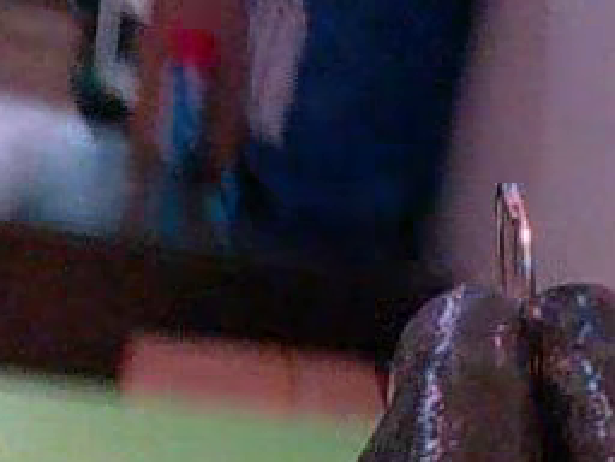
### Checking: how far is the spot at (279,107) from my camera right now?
117.7 cm

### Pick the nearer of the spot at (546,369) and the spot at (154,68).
The spot at (546,369)

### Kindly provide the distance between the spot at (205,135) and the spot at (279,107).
15.6 cm

